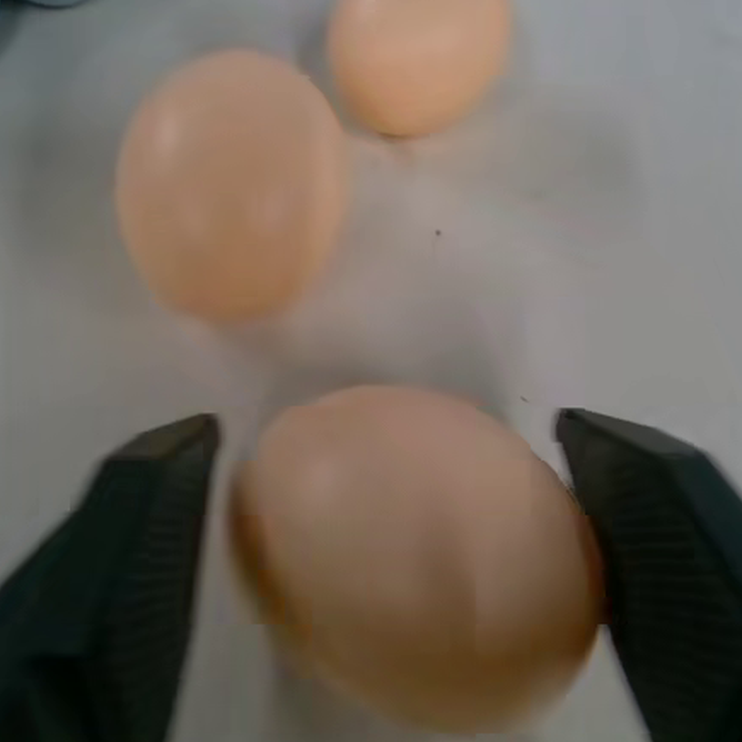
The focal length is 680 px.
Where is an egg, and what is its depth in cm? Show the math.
Pixel: (418, 556)
Opposite edges: (256, 452), (584, 661)
Size in pixels = √((584 - 256)² + (661 - 452)²) = 389 px
Physical size ≈ 4.7 cm
Distance from the camera = focal length × physical size / size in pixels = 680 × 4.7 / 389 = 8.2 cm
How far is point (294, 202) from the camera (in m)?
0.111
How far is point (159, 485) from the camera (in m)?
0.072
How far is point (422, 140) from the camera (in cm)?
15.8
